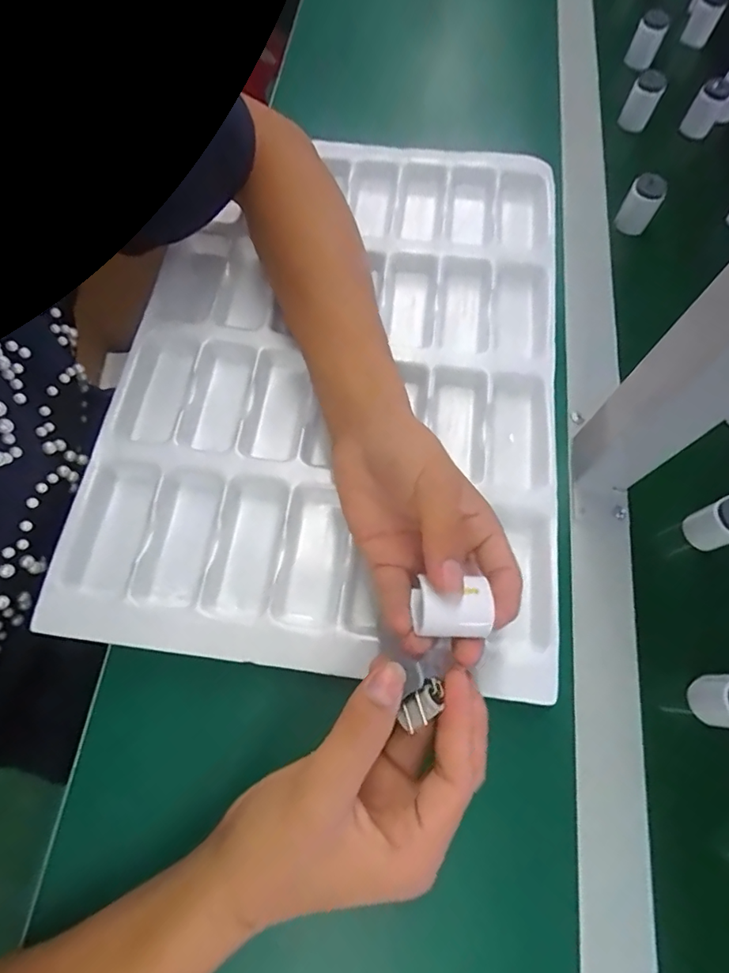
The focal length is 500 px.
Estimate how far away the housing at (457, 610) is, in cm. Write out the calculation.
Opposite edges: (410, 607), (494, 607)
Actual size ≈ 4.3 cm
Size in pixels = 494 - 410 = 84 px
Depth = focal length × actual size / size in pixels = 500 × 4.3 / 84 = 25.6 cm
